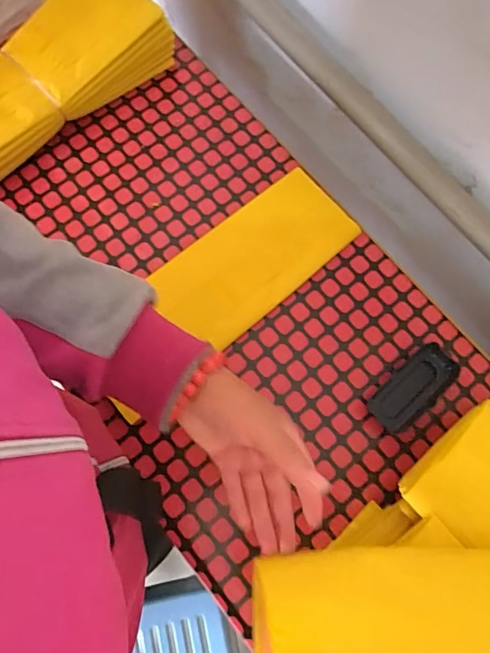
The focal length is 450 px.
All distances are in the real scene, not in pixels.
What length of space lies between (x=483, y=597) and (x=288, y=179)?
486mm

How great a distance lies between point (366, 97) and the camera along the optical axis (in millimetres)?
587

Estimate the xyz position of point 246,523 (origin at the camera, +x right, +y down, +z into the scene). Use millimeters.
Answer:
(1, 158, 363)

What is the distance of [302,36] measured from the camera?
23.08 inches

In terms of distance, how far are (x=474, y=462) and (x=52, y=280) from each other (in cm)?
37.2

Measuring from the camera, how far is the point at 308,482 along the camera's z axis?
29.5 cm

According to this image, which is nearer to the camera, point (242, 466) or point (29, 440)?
point (29, 440)

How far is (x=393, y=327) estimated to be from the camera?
55.1 cm

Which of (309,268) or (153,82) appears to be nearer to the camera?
(309,268)

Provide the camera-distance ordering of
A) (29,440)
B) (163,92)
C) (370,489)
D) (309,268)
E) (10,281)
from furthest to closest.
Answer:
(163,92) → (309,268) → (370,489) → (10,281) → (29,440)

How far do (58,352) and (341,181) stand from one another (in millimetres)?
604

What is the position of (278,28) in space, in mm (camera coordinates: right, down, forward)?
(43, -377, 570)

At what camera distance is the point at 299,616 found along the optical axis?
0.849ft

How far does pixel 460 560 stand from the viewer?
31.8 cm

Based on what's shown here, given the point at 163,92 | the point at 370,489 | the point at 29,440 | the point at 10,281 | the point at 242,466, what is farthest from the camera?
the point at 163,92

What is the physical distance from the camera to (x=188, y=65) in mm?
638

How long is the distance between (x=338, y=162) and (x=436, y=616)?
2.138 feet

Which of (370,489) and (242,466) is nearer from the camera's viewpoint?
(242,466)

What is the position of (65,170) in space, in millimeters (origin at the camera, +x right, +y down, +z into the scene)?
(-231, -201, 580)

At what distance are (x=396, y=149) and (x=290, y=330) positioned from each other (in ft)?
0.882

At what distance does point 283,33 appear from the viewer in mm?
575

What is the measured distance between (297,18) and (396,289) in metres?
0.388

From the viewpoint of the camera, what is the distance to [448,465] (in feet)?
1.289
